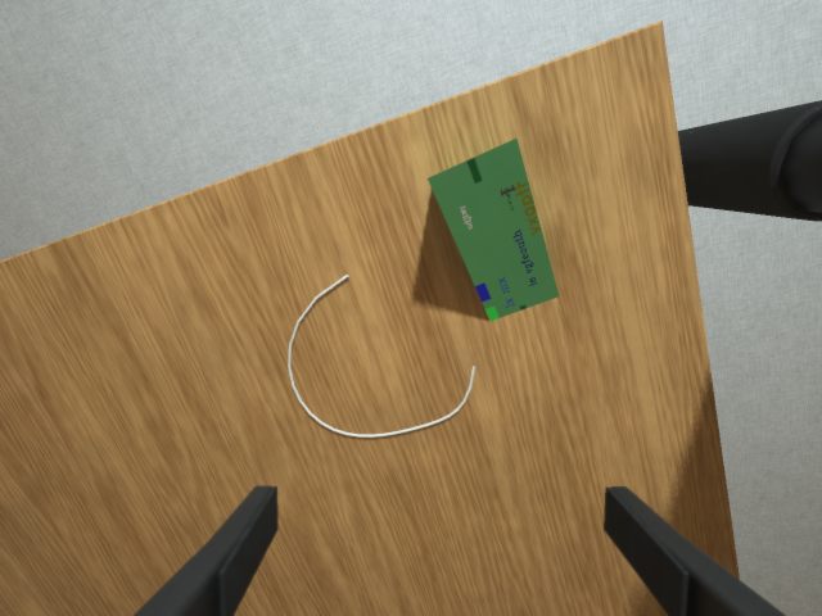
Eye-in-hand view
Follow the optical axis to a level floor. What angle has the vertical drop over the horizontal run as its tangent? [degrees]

72

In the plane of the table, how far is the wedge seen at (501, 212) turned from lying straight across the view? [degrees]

67

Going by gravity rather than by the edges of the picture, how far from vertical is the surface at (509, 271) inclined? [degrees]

64

